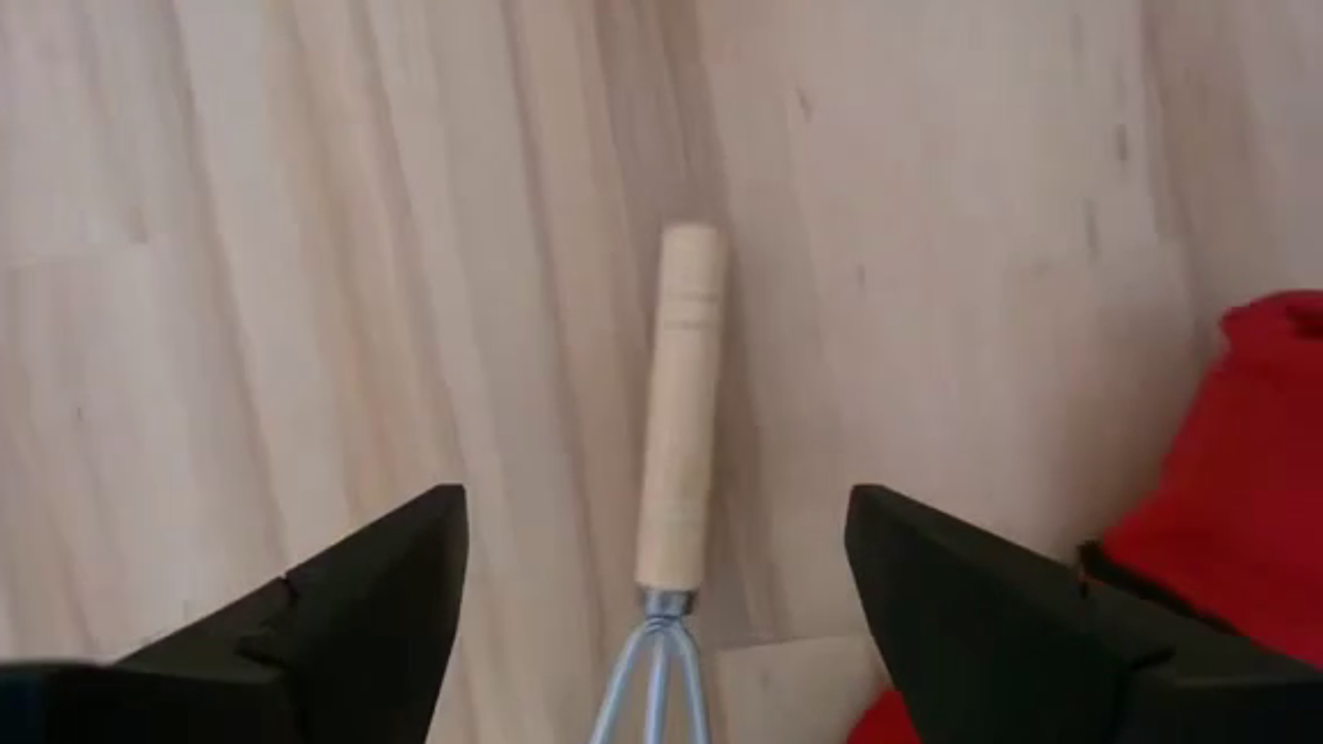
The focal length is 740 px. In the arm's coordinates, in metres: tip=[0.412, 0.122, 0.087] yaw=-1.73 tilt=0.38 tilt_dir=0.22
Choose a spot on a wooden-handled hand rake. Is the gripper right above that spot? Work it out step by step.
Wooden-handled hand rake: at (680, 413)
Where the gripper would land: (684, 469)
Error right in the picture ≈ 0.000 m
Error up in the picture ≈ 0.014 m
Picture right, in the arm's axes = (cos(yaw), sin(yaw)) = (cos(-1.73), sin(-1.73)) = (-0.159, -0.987)
Picture up, in the arm's axes = (-sin(yaw), cos(yaw)) = (0.987, -0.159)
Move = error right × picture right + error up × picture up = 0.000 × (-0.159, -0.987) + 0.014 × (0.987, -0.159) = (0.014, -0.002) m
New position = tip + move = (0.412, 0.122) + (0.014, -0.002) = (0.426, 0.120) m
Length of the move = √(0.014² + (-0.002)²) = 0.014 m
Lined up (within 0.02 m)? 0.014 < 0.02, so yes
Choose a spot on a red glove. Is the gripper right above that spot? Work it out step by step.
Red glove: at (1232, 481)
Where the gripper would land: (684, 469)
Error right in the picture ≈ 0.116 m
Error up in the picture ≈ 0.000 m
Picture right, in the arm's axes = (cos(yaw), sin(yaw)) = (cos(-1.73), sin(-1.73)) = (-0.159, -0.987)
Picture up, in the arm's axes = (-sin(yaw), cos(yaw)) = (0.987, -0.159)
Move = error right × picture right + error up × picture up = 0.116 × (-0.159, -0.987) + 0.000 × (0.987, -0.159) = (-0.018, -0.114) m
New position = tip + move = (0.412, 0.122) + (-0.018, -0.114) = (0.394, 0.008) m
Length of the move = √((-0.018)² + (-0.114)²) = 0.115 m
Lined up (within 0.02 m)? 0.115 ≥ 0.02, so no
